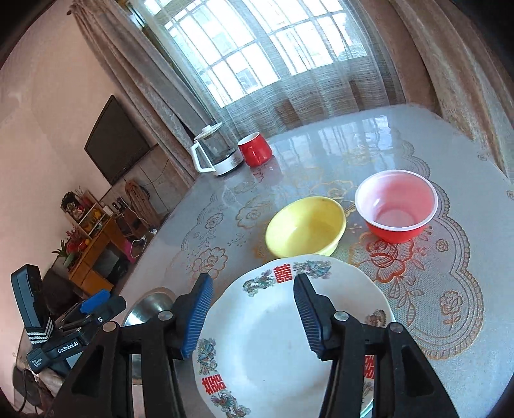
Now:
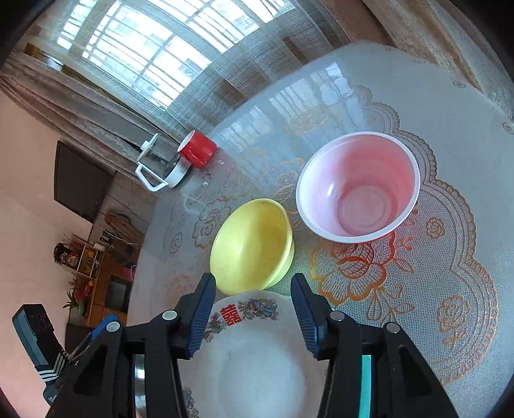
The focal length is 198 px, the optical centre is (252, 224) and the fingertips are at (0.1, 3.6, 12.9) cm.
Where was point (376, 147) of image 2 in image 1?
[413, 183]
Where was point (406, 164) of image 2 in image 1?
[431, 200]
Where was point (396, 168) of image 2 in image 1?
[423, 201]
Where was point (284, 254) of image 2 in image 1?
[335, 239]
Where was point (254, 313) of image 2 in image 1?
[307, 272]
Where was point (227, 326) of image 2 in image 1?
[275, 283]
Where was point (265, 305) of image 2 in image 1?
[319, 266]
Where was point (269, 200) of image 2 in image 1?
[329, 199]
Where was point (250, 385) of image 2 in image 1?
[281, 342]
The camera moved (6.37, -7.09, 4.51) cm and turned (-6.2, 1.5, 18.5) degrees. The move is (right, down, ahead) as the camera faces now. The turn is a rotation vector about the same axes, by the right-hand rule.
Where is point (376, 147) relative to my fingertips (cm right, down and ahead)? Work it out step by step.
In image 1: (413, 183)
Lens distortion: too large to triangulate
Depth by eye ≈ 15.1 cm
Right of the camera ≈ 11.8 cm
Down from the camera ≈ -7.3 cm
Offset = (right, down, depth) - fingertips = (11.8, -7.3, 15.1) - (0.1, 3.6, 12.9) = (11.7, -10.9, 2.2) cm
Between the fingers? no
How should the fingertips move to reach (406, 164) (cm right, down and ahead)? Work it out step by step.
In image 1: (431, 200)
Lens distortion: too large to triangulate
Depth by eye ≈ 11.8 cm
Right of the camera ≈ 12.4 cm
Down from the camera ≈ -4.9 cm
Offset = (right, down, depth) - fingertips = (12.4, -4.9, 11.8) - (0.1, 3.6, 12.9) = (12.3, -8.5, -1.1) cm
Between the fingers? no
